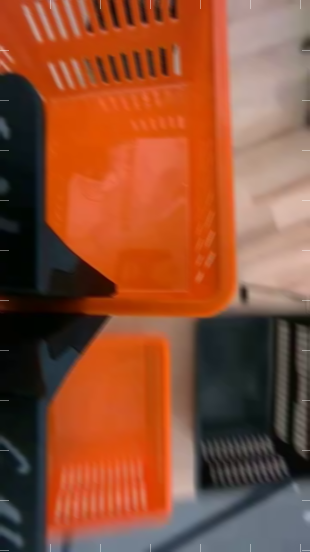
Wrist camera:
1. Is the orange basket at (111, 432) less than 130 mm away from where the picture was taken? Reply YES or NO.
NO
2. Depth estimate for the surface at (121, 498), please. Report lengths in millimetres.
249 mm
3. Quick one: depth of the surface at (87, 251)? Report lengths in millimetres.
165 mm
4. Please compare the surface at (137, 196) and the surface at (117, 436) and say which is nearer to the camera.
The surface at (137, 196)
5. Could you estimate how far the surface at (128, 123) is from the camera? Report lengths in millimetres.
169 mm
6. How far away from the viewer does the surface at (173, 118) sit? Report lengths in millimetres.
168 mm
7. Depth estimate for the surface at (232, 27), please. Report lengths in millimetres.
423 mm
